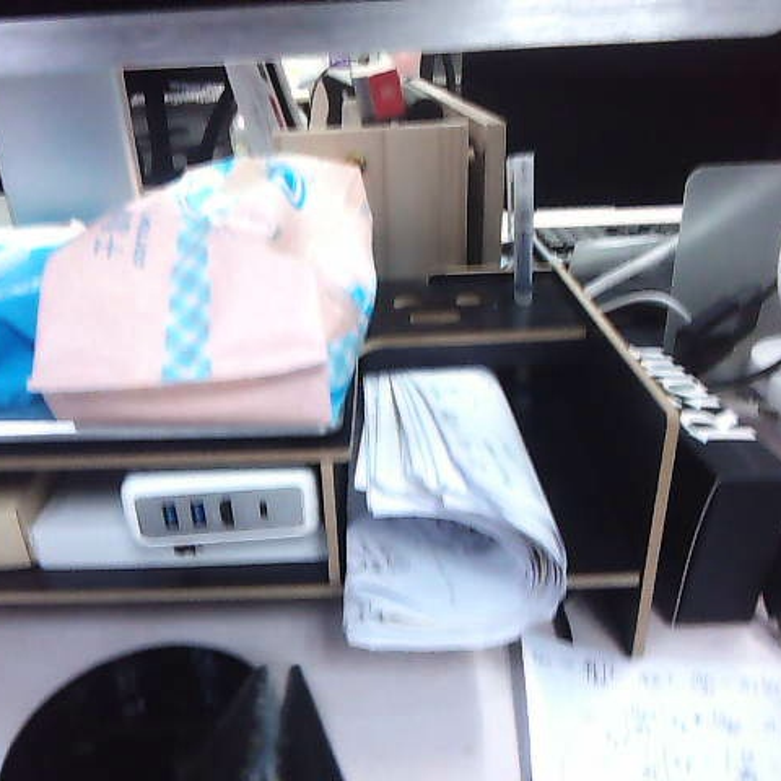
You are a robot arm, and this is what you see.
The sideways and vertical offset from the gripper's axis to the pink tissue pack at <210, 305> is 0.046 m to the left and 0.033 m down.
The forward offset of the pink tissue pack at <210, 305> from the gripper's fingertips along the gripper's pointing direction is 0.182 m.
